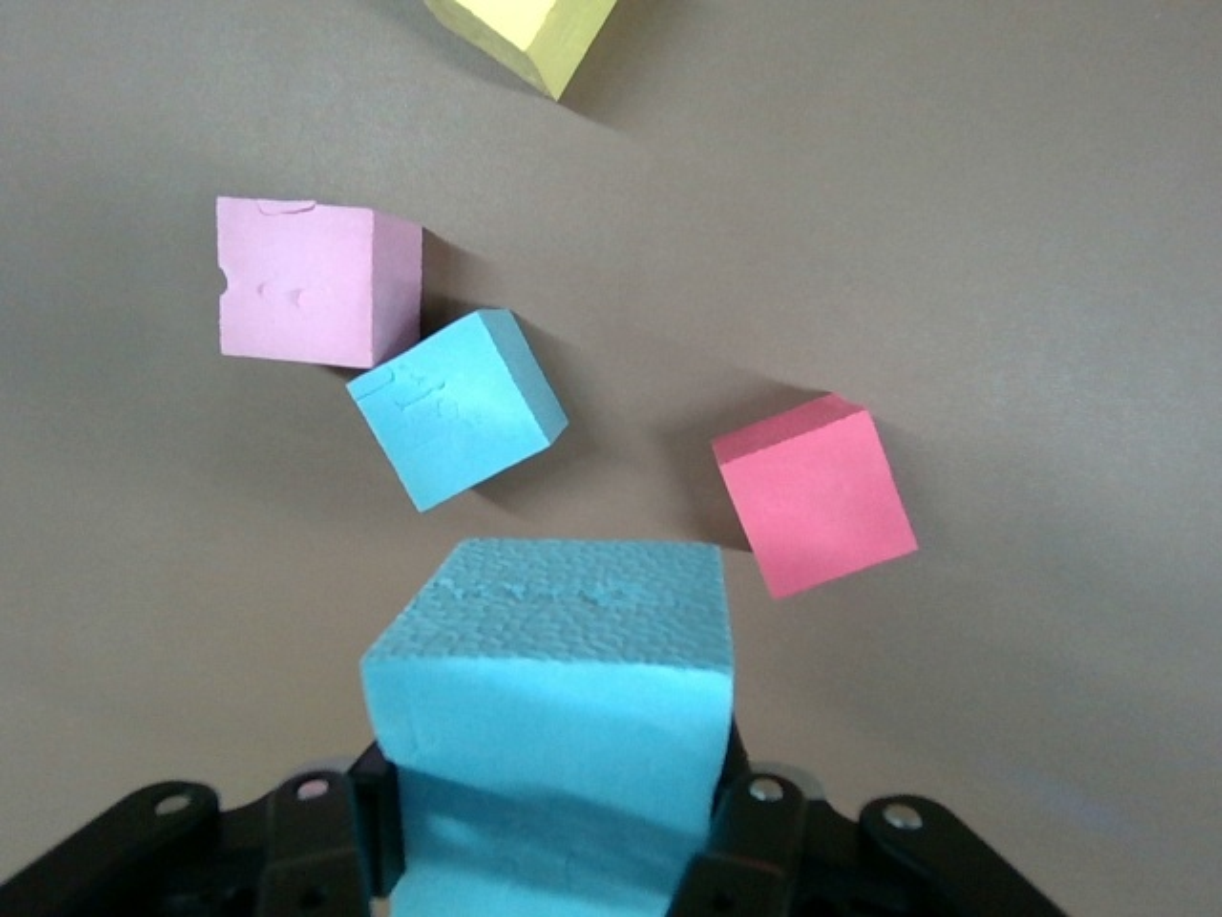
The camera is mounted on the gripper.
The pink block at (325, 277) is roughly 0.077 m across.
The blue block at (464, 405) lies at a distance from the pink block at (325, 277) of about 0.071 m.
